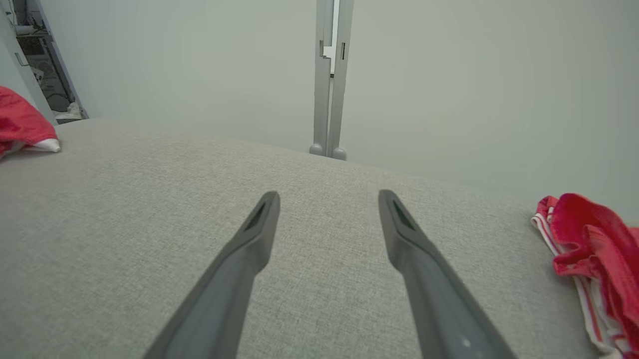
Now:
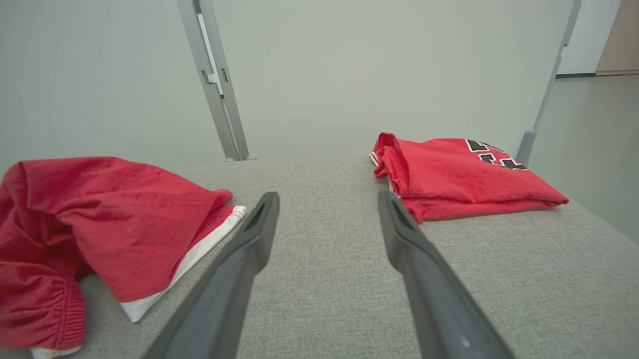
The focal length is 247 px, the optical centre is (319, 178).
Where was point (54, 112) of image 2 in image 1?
[169, 52]
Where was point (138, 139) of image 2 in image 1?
[235, 99]
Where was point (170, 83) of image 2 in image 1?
[283, 48]
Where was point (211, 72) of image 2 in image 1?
[330, 44]
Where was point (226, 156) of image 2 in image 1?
[314, 141]
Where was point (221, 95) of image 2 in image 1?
[332, 74]
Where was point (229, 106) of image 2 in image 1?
[336, 88]
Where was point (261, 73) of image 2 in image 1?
[387, 57]
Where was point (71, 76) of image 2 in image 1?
[191, 19]
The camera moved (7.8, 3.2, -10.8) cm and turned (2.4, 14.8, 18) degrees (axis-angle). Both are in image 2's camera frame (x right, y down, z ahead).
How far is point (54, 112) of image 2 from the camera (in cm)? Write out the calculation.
Match in image 1: (169, 52)
Lens distortion: too large to triangulate
Depth ≈ 68.2 cm
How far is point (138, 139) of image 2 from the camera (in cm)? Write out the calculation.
Match in image 1: (235, 99)
Lens distortion: small
Corrected for the turn = (235, 99) rotated by (-2.4, -14.8, -18) degrees = (135, 144)
Parallax in y = 144 - 139 = 5 px, too small to triangulate
Depth ≈ 74.3 cm
